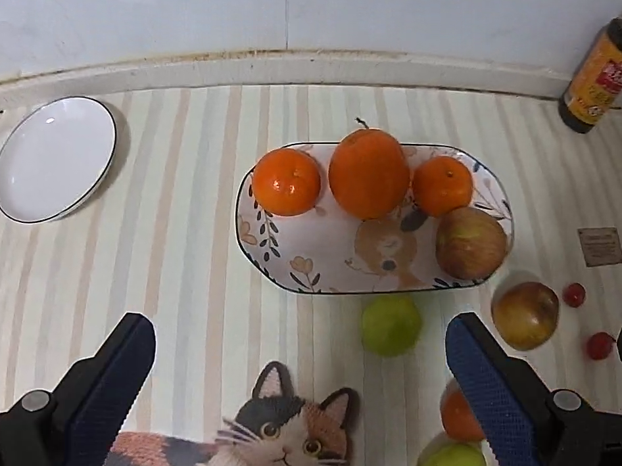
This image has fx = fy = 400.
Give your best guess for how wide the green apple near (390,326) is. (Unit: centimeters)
5.2 cm
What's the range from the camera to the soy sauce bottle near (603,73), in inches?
14.7 in
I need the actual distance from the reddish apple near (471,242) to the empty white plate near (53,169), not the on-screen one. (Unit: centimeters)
45.6 cm
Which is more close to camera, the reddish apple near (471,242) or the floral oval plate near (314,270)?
the reddish apple
